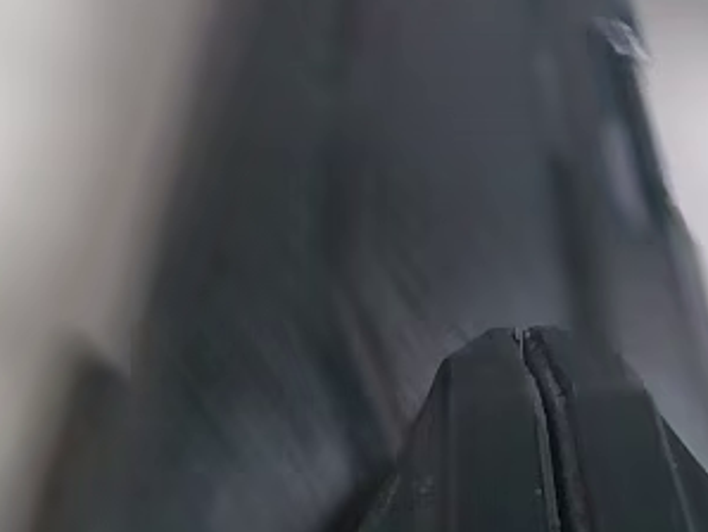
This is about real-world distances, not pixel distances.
point 264,328 distance from point 588,495 - 0.049 metres
point 293,27 distance from lens - 0.139 metres
point 407,229 depth estimate - 0.120 metres
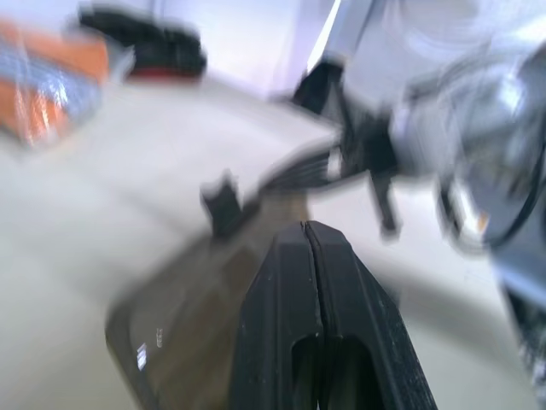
point 486,116 distance from point 130,352 - 0.263 metres
point 11,98 distance from lens - 0.308 metres
point 70,100 depth estimate - 0.342 metres
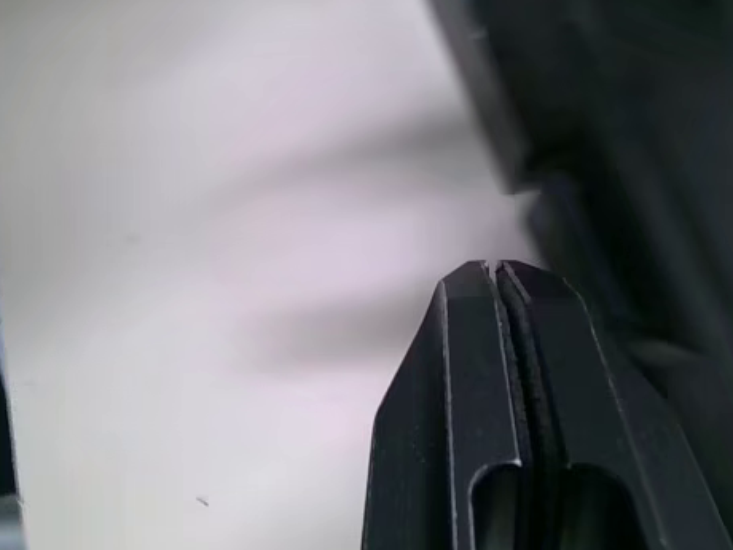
point 571,389 distance from point 319,244 - 0.095 metres
point 571,389 distance from lens - 0.063 metres
point 335,351 depth estimate - 0.145 metres
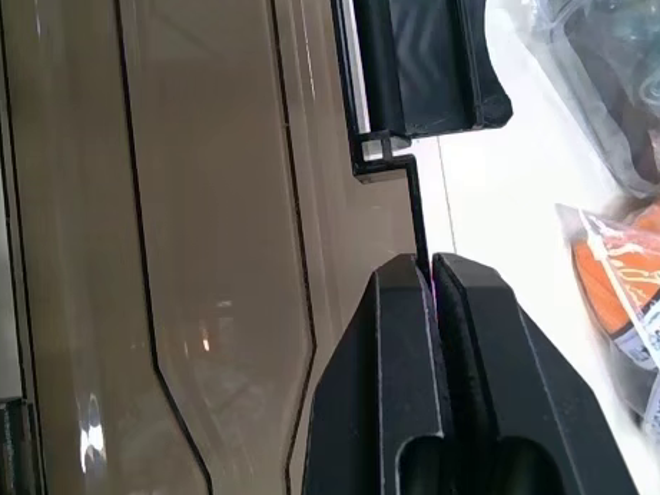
point 395,328 distance from point 441,278 - 0.017 metres
point 301,232 distance from lens - 0.150 metres
point 395,336 depth estimate - 0.069 metres
